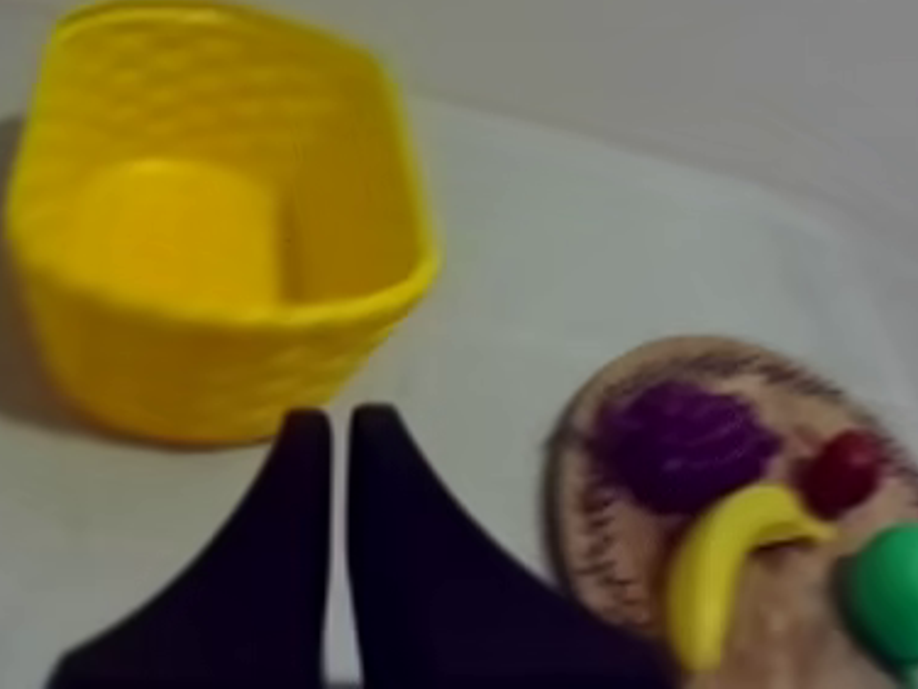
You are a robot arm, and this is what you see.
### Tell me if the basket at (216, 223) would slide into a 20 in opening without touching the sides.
yes

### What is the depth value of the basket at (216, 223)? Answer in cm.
From the viewpoint of this photo, the basket at (216, 223) is 56.4 cm away.

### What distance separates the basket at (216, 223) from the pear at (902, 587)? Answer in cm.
The distance of the basket at (216, 223) from the pear at (902, 587) is about 45.9 cm.

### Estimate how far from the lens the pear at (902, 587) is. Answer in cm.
The camera is separated from the pear at (902, 587) by 43.1 cm.

